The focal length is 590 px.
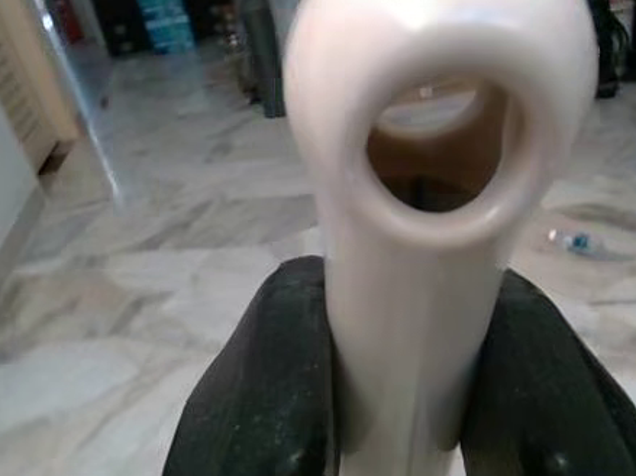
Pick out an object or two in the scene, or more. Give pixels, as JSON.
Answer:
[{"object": "cream broom handle", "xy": [422, 167]}]

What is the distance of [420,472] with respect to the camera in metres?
0.088

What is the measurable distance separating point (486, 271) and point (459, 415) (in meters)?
0.026

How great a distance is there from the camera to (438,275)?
61 mm

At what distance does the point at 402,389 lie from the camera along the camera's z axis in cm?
7.3

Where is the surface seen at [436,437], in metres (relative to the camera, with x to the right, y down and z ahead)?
(0.017, 0.028, 0.082)

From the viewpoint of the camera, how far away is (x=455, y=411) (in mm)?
79

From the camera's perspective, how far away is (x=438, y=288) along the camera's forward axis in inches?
2.44

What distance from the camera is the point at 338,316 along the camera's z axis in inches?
2.76

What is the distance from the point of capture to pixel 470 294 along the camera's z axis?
2.52 inches

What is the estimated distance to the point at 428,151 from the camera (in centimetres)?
6.5

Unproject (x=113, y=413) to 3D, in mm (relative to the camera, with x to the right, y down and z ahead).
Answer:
(-403, 349, 1197)

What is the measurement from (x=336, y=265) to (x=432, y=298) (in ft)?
0.037

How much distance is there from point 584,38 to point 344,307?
0.043 m
